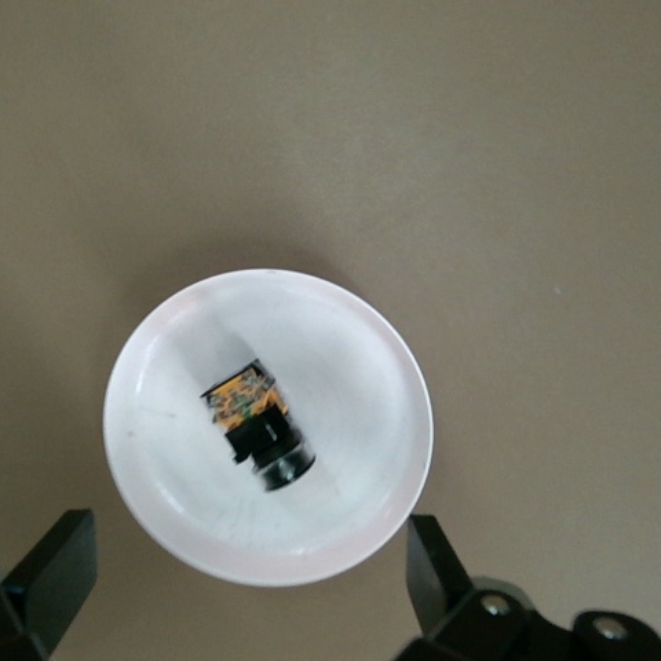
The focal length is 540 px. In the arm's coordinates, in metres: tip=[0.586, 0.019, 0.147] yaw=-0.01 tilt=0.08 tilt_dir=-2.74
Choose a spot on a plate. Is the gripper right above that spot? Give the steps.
Plate: at (178, 482)
Spot straight below the gripper: (285, 413)
Gap right in the image ≈ -0.065 m
Gap up in the image ≈ -0.049 m
Image right, in the arm's axes = (cos(yaw), sin(yaw)) = (cos(-0.01), sin(-0.01)) = (1.000, -0.010)
Image up, in the arm's axes = (-sin(yaw), cos(yaw)) = (0.010, 1.000)
Move = gap right · image right + gap up · image up = -0.065 · (1.000, -0.010) + (-0.049) · (0.010, 1.000) = (-0.065, -0.048) m
Target = tip + move = (0.586, 0.019) + (-0.065, -0.048) = (0.521, -0.029) m
Length of the move = √((-0.065)² + (-0.048)²) = 0.081 m
Lined up (within 0.02 m)? 0.081 ≥ 0.02, so no
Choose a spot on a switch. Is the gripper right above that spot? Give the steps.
Switch: at (256, 427)
Spot straight below the gripper: (285, 413)
Gap right in the image ≈ -0.014 m
Gap up in the image ≈ -0.006 m
Image right, in the arm's axes = (cos(yaw), sin(yaw)) = (cos(-0.01), sin(-0.01)) = (1.000, -0.010)
Image up, in the arm's axes = (-sin(yaw), cos(yaw)) = (0.010, 1.000)
Move = gap right · image right + gap up · image up = -0.014 · (1.000, -0.010) + (-0.006) · (0.010, 1.000) = (-0.014, -0.006) m
Target = tip + move = (0.586, 0.019) + (-0.014, -0.006) = (0.572, 0.013) m
Length of the move = √((-0.014)² + (-0.006)²) = 0.015 m
Lined up (within 0.02 m)? 0.015 < 0.02, so yes
